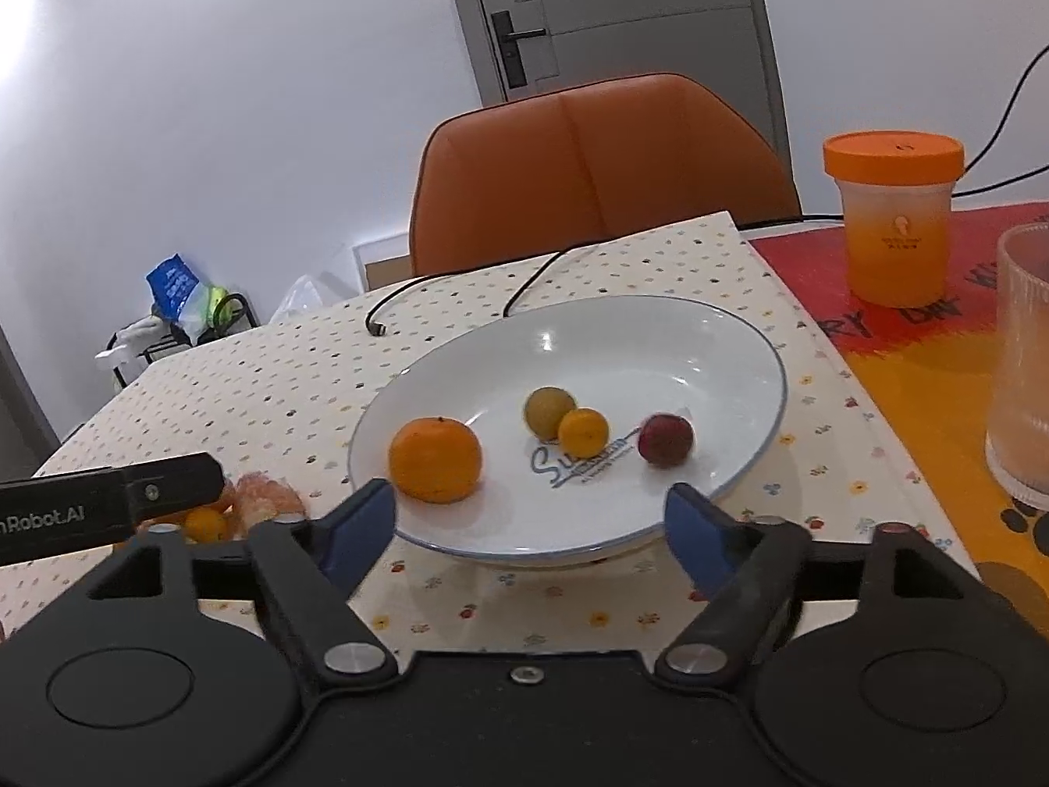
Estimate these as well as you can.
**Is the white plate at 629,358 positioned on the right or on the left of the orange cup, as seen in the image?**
left

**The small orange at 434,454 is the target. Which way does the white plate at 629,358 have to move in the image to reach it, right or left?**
left

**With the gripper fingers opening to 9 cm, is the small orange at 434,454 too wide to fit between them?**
no

